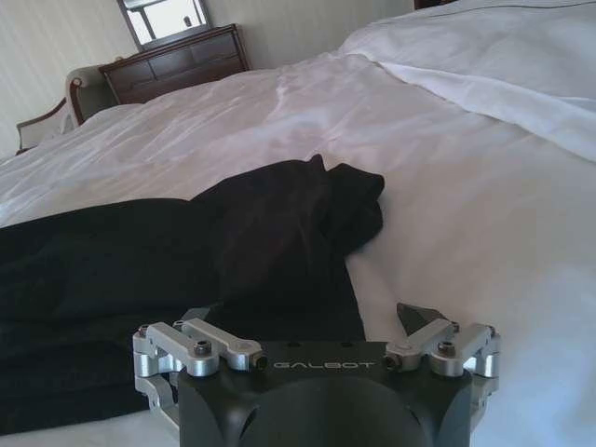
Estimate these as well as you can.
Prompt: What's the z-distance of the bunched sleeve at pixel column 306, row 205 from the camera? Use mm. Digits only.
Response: 262

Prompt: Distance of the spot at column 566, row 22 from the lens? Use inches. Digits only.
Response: 14.9

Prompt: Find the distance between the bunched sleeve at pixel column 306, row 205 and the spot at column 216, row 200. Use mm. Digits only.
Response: 106

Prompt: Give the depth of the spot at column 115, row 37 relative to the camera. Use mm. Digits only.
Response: 3230

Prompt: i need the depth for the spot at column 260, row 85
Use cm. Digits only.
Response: 113.3

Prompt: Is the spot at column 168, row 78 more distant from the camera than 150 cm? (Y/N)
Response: Y

